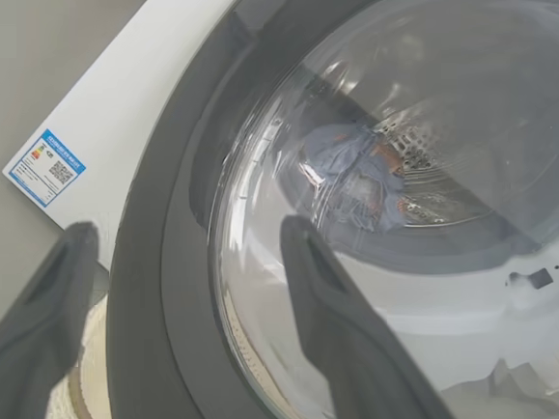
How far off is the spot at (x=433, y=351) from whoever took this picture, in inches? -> It's about 24.5 in away.
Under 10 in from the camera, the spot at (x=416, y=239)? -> No.
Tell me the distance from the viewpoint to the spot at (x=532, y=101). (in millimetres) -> Close to 479 mm.
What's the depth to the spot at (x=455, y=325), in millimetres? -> 616 mm or so.
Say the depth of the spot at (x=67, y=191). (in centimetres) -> 58.7 cm or so.
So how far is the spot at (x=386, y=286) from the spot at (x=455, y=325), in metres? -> I'd say 0.092 m.
